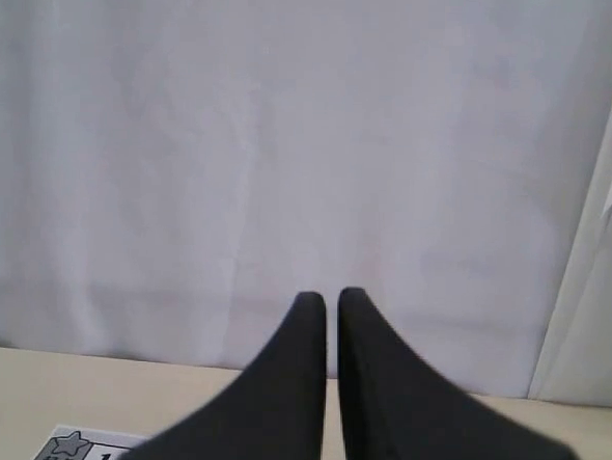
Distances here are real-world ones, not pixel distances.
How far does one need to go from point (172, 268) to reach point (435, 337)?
1.334ft

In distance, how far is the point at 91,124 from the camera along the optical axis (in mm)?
707

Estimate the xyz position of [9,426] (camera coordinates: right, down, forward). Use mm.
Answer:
(-367, 242, 653)

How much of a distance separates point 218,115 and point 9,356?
0.497m

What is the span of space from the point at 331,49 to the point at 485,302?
16.58 inches

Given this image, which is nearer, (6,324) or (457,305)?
(457,305)

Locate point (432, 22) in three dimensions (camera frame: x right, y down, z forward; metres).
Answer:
(0.158, -0.261, 0.634)

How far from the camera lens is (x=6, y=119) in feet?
2.342

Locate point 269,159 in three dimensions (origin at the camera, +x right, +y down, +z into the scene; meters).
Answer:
(-0.051, -0.098, 0.704)

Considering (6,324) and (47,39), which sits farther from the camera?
(6,324)

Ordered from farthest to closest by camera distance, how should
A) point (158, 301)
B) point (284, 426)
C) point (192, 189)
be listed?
point (158, 301)
point (192, 189)
point (284, 426)

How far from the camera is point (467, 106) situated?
66.4 centimetres

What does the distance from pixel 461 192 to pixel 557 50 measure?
0.212m

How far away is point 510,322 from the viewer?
0.758 metres

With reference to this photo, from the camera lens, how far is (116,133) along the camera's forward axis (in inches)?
27.90

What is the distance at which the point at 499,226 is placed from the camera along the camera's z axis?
71.3 centimetres

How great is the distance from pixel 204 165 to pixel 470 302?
0.431 metres

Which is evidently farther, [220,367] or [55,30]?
[220,367]

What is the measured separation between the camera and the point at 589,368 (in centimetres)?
76.6

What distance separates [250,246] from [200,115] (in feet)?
0.651

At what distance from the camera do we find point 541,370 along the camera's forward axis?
0.776m

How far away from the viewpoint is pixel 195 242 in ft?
2.471

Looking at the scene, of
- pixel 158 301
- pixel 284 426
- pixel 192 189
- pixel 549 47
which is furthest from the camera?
pixel 158 301
